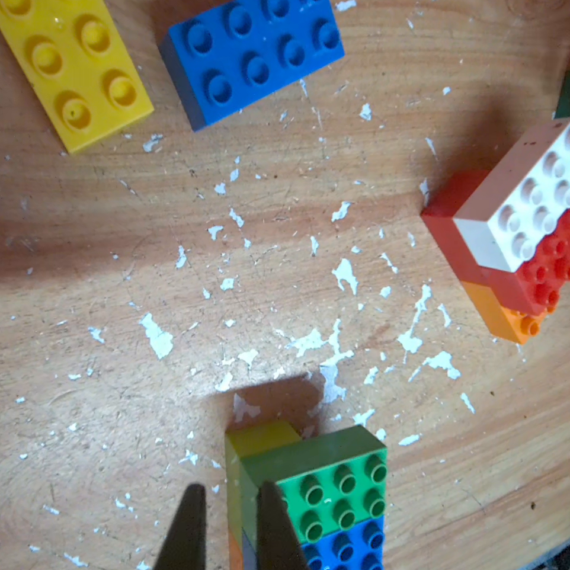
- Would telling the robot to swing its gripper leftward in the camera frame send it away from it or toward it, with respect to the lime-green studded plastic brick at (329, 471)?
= away from it
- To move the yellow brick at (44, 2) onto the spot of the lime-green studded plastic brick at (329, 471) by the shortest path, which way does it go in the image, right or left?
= right
